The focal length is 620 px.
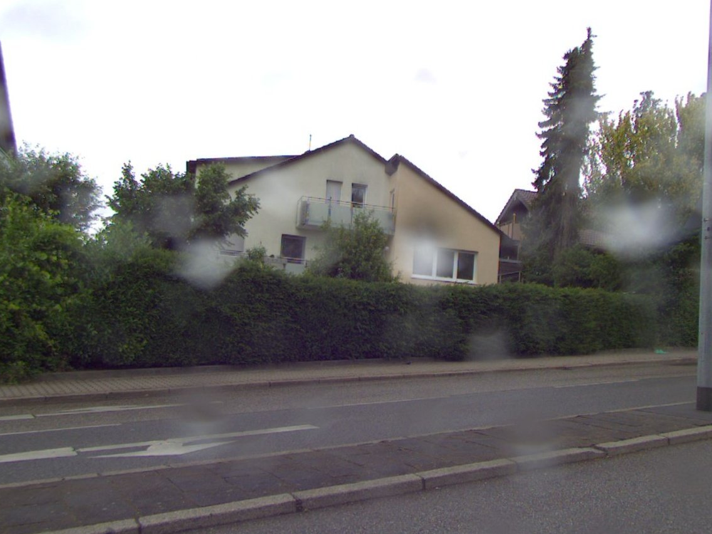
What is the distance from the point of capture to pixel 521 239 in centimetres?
3386

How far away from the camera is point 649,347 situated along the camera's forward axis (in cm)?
2354

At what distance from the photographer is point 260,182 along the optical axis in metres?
28.9

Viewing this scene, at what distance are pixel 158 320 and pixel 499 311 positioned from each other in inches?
425

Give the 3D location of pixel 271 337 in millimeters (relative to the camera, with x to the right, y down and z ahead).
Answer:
(-2127, 1697, 15246)

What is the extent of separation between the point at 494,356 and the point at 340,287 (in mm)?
5509

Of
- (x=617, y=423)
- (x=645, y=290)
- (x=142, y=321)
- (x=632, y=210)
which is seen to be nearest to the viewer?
(x=617, y=423)

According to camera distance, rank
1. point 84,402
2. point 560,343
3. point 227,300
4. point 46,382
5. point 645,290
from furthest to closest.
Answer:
point 645,290 → point 560,343 → point 227,300 → point 46,382 → point 84,402

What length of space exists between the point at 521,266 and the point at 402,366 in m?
19.9

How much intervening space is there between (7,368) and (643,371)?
1455 centimetres

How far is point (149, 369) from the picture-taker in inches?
535

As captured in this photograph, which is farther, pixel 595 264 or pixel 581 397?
pixel 595 264

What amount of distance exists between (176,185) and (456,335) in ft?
39.8

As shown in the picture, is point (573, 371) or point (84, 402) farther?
point (573, 371)

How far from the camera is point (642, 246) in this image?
25178 millimetres

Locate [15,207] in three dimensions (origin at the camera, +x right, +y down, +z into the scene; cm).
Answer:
(-731, -123, 1299)

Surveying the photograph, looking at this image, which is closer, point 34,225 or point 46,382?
point 46,382

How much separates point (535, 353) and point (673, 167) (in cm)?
1187

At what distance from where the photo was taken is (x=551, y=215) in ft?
111

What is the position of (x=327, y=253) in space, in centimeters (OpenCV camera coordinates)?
(-91, -39, 1933)

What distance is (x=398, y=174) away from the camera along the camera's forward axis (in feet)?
95.8

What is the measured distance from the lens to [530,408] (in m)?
9.27

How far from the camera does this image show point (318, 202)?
2813 centimetres
